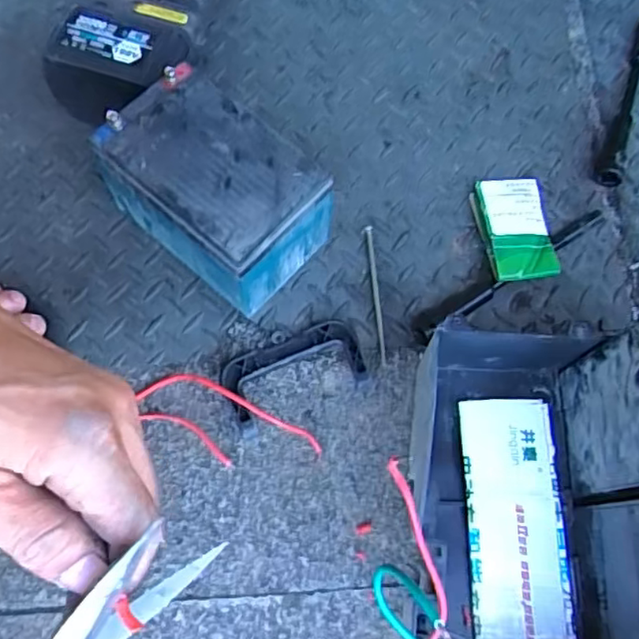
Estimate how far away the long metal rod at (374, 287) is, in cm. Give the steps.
Edge pixels: (367, 225), (384, 365)
Physical size ≈ 11.8 cm
Apparent size = √((384 − 367)² + (365 − 225)²) = 141 px
Focal length ≈ 630 px
Depth = focal length × physical size ÷ apparent size = 630 × 11.8 ÷ 141 = 52.7 cm
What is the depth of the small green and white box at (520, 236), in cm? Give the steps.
Edge pixels: (499, 179), (528, 279)
Physical size ≈ 8.8 cm
Apparent size = √((528 − 499)² + (279 − 179)²) = 104 px
Depth = focal length × physical size ÷ apparent size = 630 × 8.8 ÷ 104 = 53.3 cm
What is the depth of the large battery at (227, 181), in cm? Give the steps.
Edge pixels: (111, 112), (297, 270)
Physical size ≈ 19.4 cm
Apparent size = √((297 − 111)² + (270 − 112)²) = 244 px
Depth = focal length × physical size ÷ apparent size = 630 × 19.4 ÷ 244 = 50.1 cm
